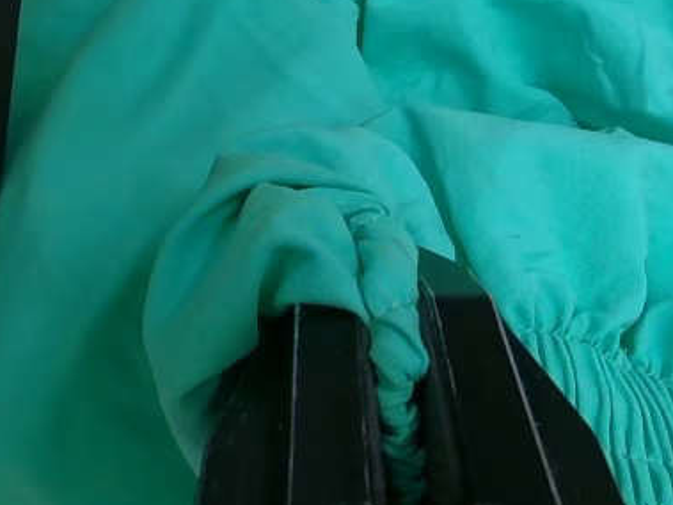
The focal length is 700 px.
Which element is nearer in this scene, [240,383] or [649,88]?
[240,383]

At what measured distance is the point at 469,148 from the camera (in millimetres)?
129

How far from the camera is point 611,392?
0.396 feet

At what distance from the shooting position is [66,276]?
13.9cm

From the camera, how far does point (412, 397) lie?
67 millimetres

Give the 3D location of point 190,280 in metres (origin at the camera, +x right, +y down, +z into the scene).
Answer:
(-0.017, 0.003, 0.080)

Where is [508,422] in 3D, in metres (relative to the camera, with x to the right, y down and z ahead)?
(0.015, 0.015, 0.063)

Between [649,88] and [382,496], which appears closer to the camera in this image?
[382,496]

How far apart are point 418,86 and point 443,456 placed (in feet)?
0.529

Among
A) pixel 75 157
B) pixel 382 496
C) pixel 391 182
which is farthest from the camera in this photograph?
pixel 75 157

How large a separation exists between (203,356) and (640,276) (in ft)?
0.301

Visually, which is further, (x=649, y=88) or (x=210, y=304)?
(x=649, y=88)

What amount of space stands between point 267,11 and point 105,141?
2.15 inches

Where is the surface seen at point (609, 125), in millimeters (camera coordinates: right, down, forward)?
(77, -36, 193)

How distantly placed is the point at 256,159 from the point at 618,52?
141 mm

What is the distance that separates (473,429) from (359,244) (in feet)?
0.079

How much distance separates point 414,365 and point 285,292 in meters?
0.015

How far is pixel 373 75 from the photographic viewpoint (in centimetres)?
20.6

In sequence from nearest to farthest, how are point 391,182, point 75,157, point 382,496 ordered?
point 382,496, point 391,182, point 75,157

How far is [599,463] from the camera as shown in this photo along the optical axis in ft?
0.203

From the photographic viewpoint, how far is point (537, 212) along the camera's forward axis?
5.02 inches

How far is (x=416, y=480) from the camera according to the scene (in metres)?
0.065

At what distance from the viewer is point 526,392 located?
0.214 feet
